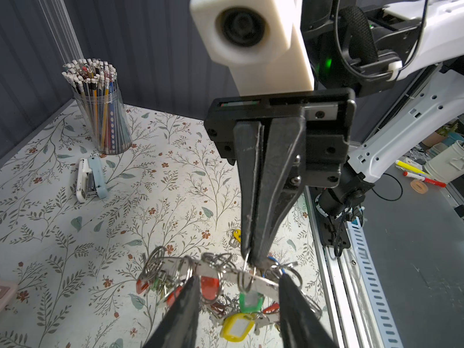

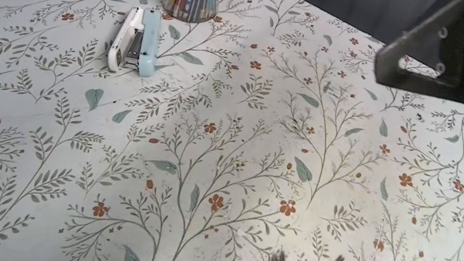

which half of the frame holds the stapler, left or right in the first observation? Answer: Left
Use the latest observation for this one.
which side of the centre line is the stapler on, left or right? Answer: Left
